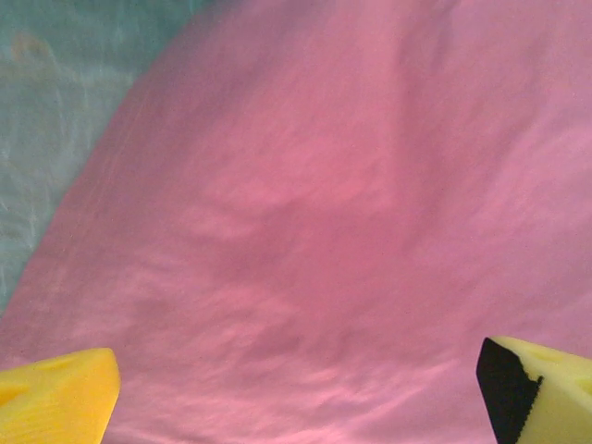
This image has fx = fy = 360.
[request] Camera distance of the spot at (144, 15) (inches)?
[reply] 7.9 in
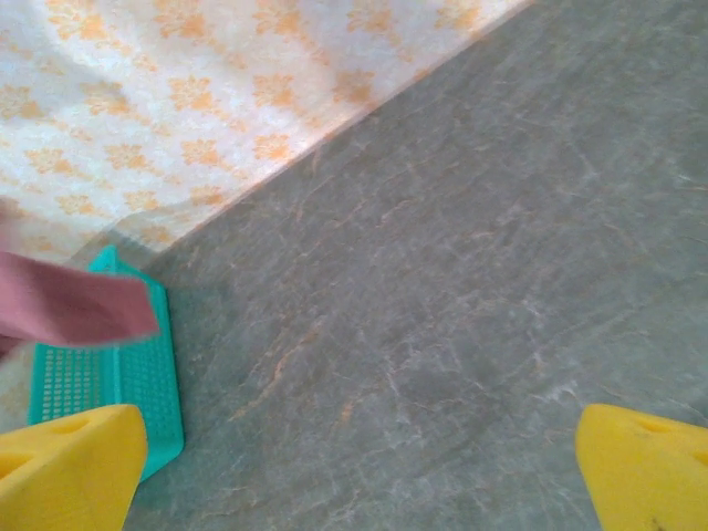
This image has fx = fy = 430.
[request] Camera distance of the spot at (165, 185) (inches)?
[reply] 24.4 in
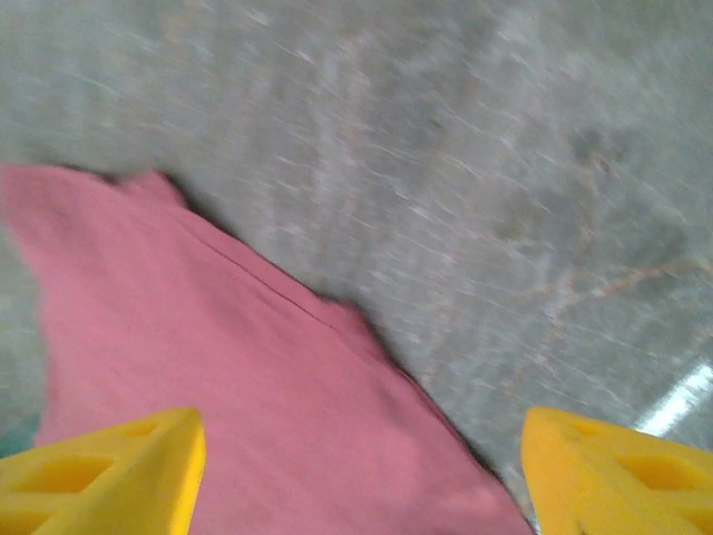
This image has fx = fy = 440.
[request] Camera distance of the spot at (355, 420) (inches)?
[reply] 11.7 in
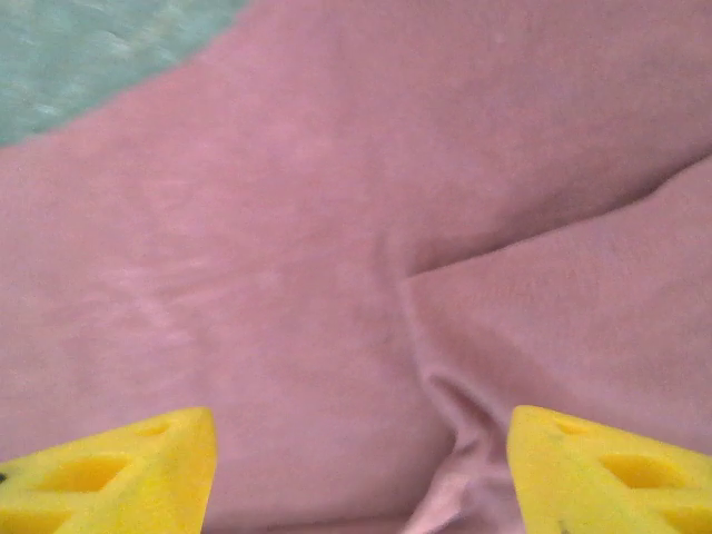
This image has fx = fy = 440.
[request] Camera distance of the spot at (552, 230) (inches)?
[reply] 6.5 in
